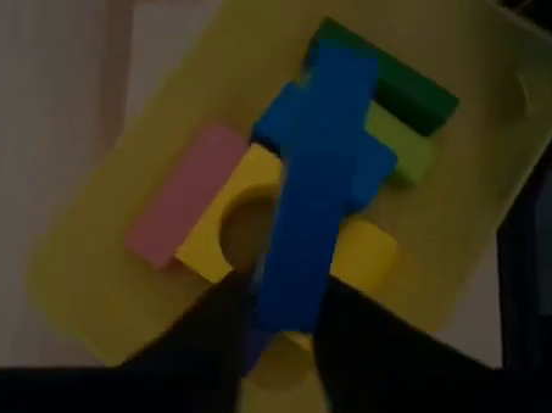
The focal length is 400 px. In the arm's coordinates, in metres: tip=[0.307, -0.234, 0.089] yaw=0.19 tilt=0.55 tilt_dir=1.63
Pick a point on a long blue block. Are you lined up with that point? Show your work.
Long blue block: at (312, 183)
Where the gripper would land: (280, 291)
Gap right in the image ≈ 0.002 m
Gap up in the image ≈ 0.021 m
Image right, in the arm's axes = (cos(yaw), sin(yaw)) = (cos(0.19), sin(0.19)) = (0.982, 0.189)
Image up, in the arm's axes = (-sin(yaw), cos(yaw)) = (-0.189, 0.982)
Move = gap right × image right + gap up × image up = 0.002 × (0.982, 0.189) + 0.021 × (-0.189, 0.982) = (-0.002, 0.021) m
Target = tip + move = (0.307, -0.234) + (-0.002, 0.021) = (0.305, -0.213) m
Length of the move = √((-0.002)² + 0.021²) = 0.021 m
Lined up (within 0.02 m)? 0.021 ≥ 0.02, so no
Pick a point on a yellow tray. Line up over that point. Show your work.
Yellow tray: at (95, 280)
Where the gripper would land: (280, 291)
Gap right in the image ≈ -0.076 m
Gap up in the image ≈ 0.006 m
Image right, in the arm's axes = (cos(yaw), sin(yaw)) = (cos(0.19), sin(0.19)) = (0.982, 0.189)
Image up, in the arm's axes = (-sin(yaw), cos(yaw)) = (-0.189, 0.982)
Move = gap right × image right + gap up × image up = -0.076 × (0.982, 0.189) + 0.006 × (-0.189, 0.982) = (-0.076, -0.008) m
Target = tip + move = (0.307, -0.234) + (-0.076, -0.008) = (0.231, -0.242) m
Length of the move = √((-0.076)² + (-0.008)²) = 0.076 m
Lined up already (within 0.02 m)? 0.076 ≥ 0.02, so no
